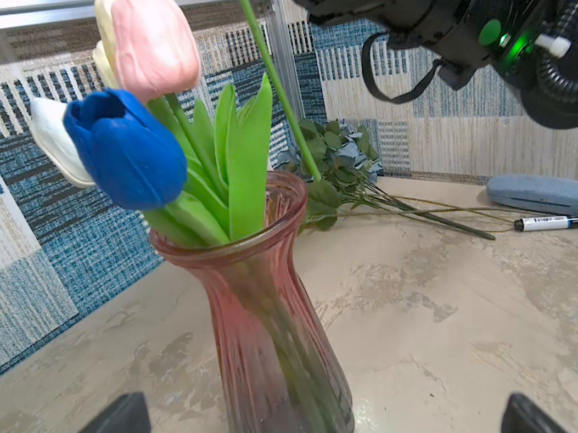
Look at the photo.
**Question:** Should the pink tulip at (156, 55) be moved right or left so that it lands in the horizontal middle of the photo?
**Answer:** right

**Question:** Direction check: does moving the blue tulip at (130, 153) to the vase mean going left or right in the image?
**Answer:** right

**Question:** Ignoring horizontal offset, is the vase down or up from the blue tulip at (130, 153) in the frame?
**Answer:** down

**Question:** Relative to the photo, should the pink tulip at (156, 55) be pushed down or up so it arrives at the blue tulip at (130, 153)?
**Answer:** down

